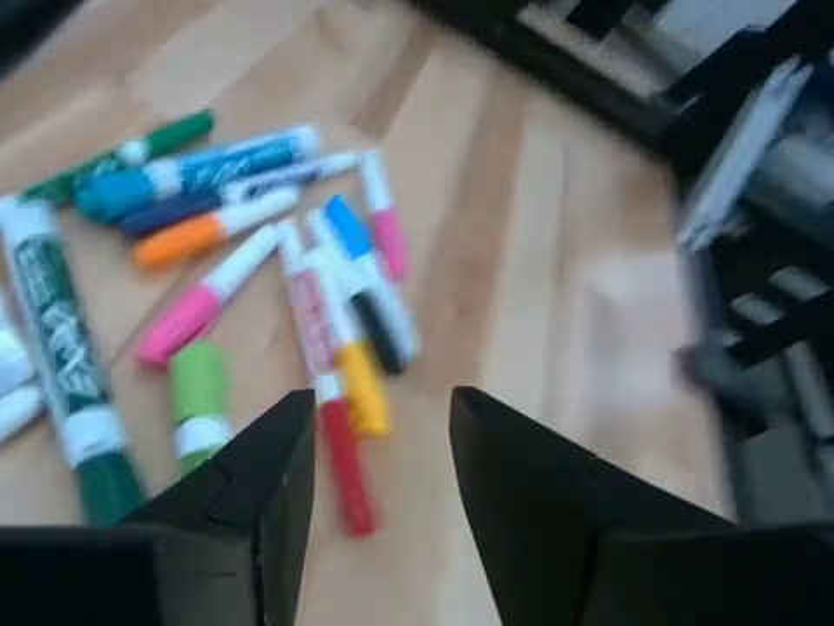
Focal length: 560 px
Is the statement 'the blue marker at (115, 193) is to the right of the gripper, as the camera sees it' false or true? False.
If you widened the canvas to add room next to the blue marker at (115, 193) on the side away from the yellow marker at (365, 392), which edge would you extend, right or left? Left.
